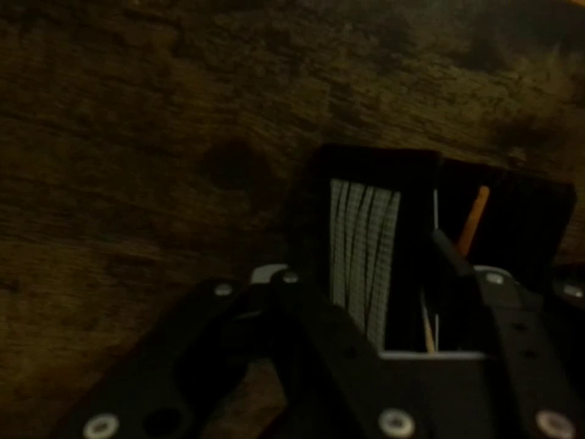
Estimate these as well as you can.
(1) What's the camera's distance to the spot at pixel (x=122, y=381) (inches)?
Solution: Depth: 3.3 in.
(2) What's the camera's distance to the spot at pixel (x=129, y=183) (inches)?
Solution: Depth: 8.5 in.
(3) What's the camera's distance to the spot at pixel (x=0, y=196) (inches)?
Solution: Depth: 8.1 in.
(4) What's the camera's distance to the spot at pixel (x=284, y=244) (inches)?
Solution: Depth: 9.4 in.
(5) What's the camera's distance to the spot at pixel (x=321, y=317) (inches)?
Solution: Depth: 3.9 in.
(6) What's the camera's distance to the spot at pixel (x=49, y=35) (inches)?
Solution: Depth: 7.8 in.
